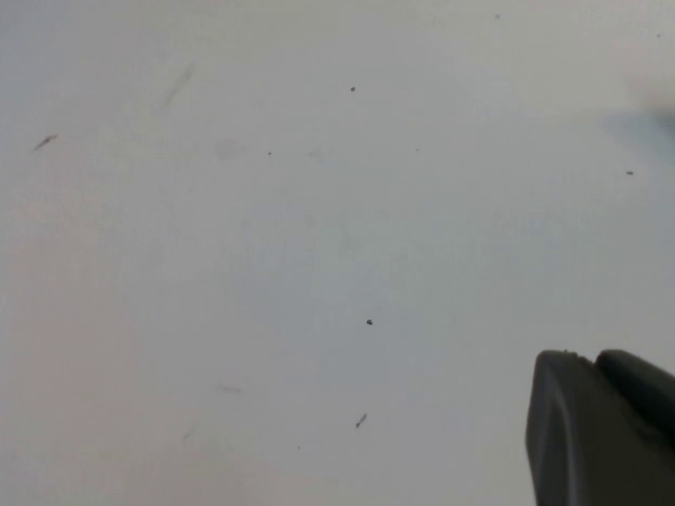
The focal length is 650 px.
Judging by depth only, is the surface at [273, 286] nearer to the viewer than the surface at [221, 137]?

yes

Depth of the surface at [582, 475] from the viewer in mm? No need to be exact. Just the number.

73

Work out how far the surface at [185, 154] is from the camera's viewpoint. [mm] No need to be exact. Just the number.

333

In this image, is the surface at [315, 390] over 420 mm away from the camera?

no

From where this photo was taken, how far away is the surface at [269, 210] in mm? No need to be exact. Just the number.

303

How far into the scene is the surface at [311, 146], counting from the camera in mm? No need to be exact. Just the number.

327

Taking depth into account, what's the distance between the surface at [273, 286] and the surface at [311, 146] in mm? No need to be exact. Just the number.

86

